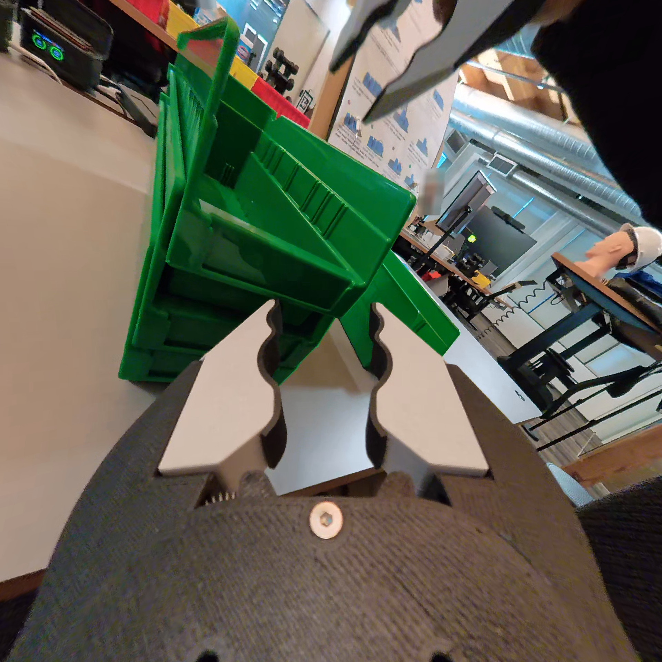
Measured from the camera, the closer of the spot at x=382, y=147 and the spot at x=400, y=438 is the spot at x=400, y=438.
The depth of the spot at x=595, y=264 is sixty-five inches.
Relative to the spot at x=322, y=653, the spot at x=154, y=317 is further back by four inches.
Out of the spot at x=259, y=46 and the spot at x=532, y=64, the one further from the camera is the spot at x=532, y=64.
